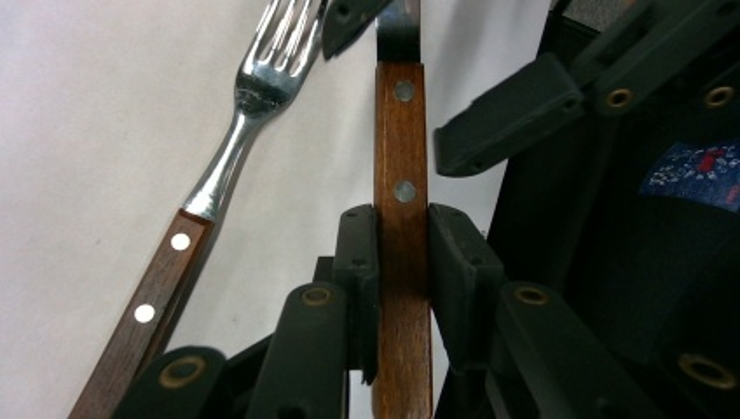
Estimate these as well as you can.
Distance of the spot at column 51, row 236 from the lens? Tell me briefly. About 13.4 centimetres from the camera.
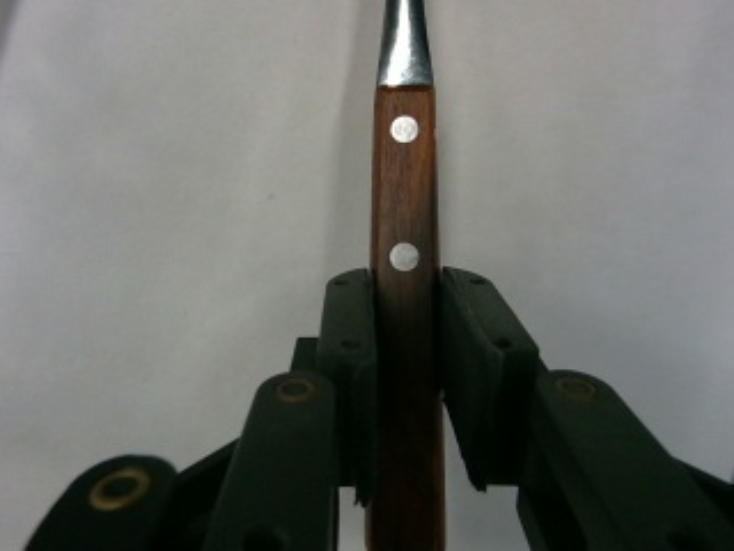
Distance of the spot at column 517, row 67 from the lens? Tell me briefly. About 12.4 centimetres from the camera.
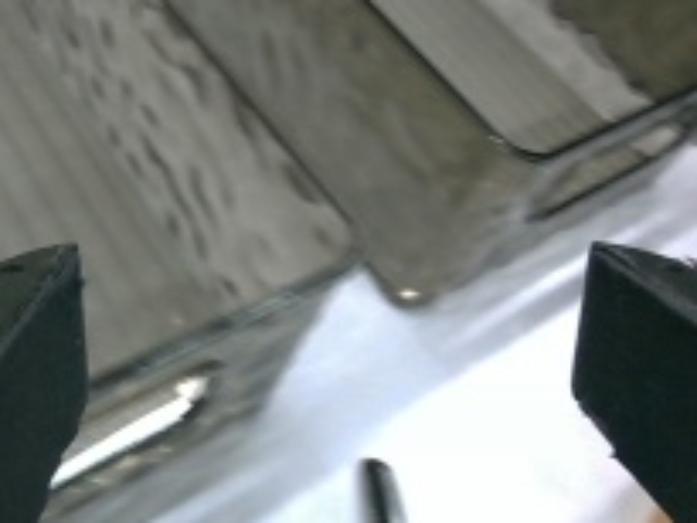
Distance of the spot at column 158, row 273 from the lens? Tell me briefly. About 21.7 centimetres from the camera.
